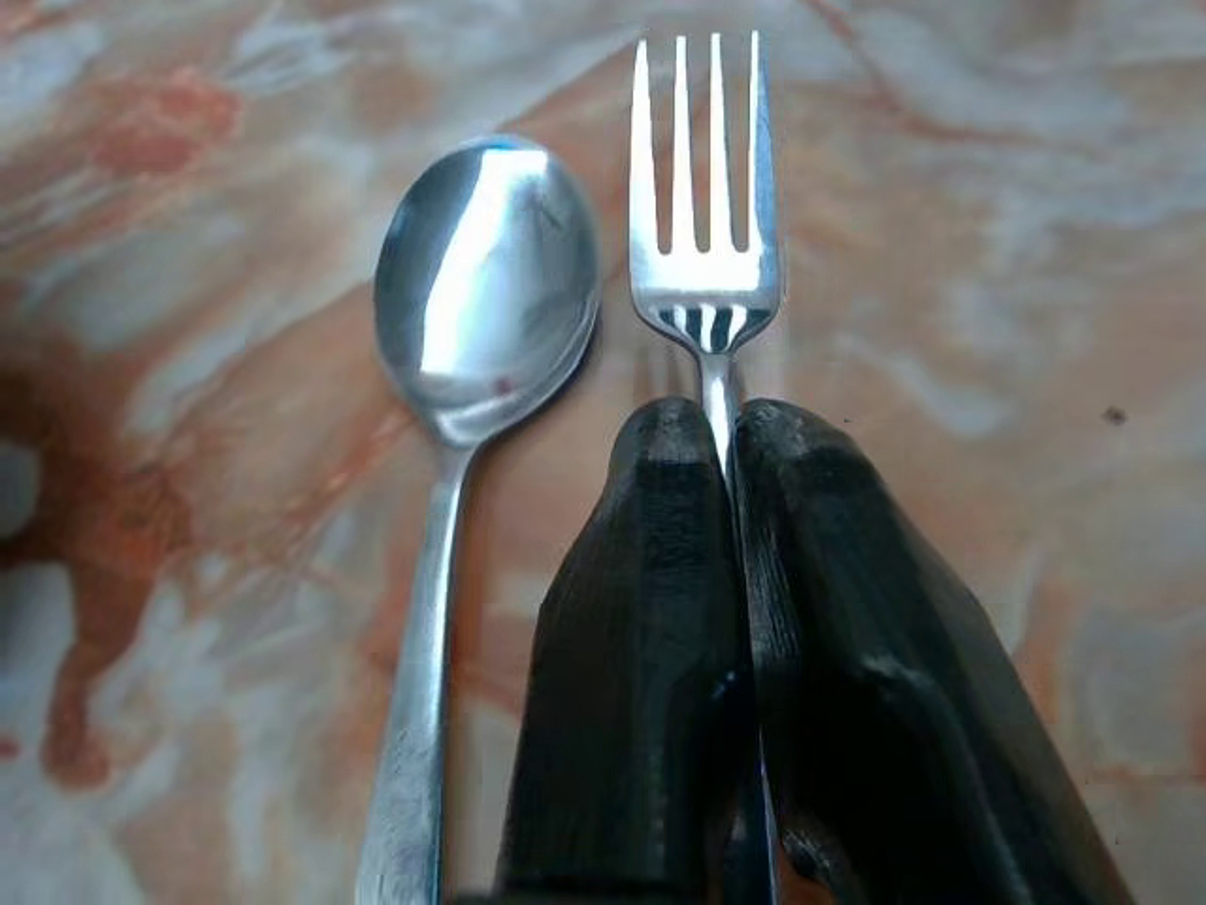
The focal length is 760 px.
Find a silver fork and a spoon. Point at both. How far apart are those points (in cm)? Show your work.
Silver fork: at (713, 296), depth ~ 13.2 cm
Spoon: at (487, 268), depth ~ 12.3 cm
Offset in the image plane ~ 3.8 cm
Depth offset = 13.2 - 12.3 = 0.9 cm
Distance = sqrt(offset in the image plane**2 + depth offset**2) = sqrt(3.8**2 + 0.9**2) = 3.9 cm
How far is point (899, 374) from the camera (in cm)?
12.3
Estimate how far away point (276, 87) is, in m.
0.19
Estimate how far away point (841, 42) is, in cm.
18.6
